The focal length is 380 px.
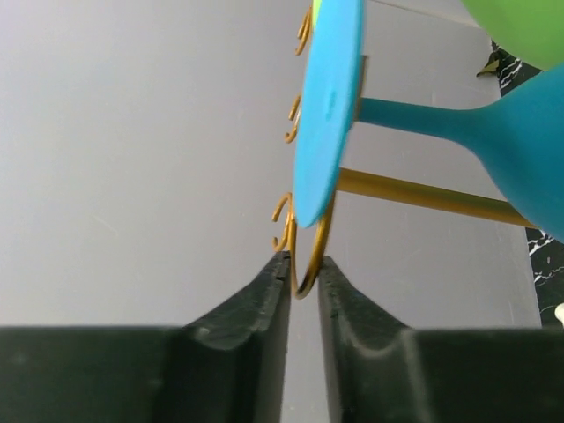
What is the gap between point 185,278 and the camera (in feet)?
1.270

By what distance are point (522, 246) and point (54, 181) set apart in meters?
0.545

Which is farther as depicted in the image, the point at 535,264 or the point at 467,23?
the point at 467,23

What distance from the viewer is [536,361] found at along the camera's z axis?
0.098 ft

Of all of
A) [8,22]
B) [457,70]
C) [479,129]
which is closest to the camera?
[479,129]

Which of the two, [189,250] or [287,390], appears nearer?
[287,390]

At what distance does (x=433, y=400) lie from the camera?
28mm

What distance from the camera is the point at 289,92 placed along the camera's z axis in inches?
19.78

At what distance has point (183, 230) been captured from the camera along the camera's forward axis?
15.99 inches

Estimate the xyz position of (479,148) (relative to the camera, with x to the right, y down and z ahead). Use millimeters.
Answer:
(63, -20, 117)

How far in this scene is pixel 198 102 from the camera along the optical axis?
0.471 meters

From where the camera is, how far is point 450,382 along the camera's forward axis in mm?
29

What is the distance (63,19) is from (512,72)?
23.79 inches

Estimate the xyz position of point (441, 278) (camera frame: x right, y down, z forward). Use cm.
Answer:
(18.5, 7.7, 42.8)

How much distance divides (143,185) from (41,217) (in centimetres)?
9.9

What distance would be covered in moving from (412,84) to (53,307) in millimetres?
520

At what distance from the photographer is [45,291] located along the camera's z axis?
0.363m
